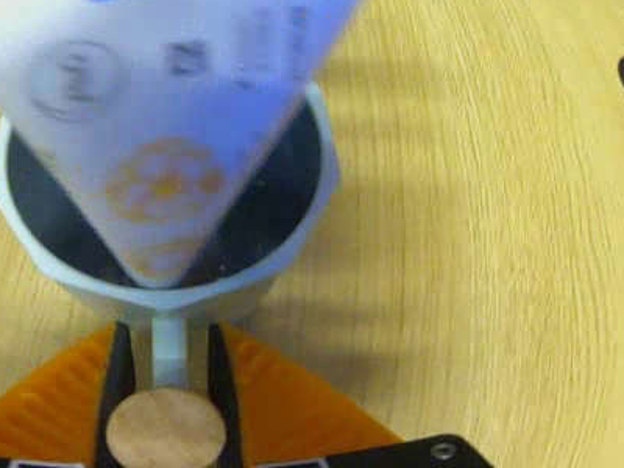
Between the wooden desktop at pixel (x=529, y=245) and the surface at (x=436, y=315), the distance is 6.2 centimeters.
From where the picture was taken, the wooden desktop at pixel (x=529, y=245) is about 22.4 centimeters away.
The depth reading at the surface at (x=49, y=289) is 17.9 centimeters.
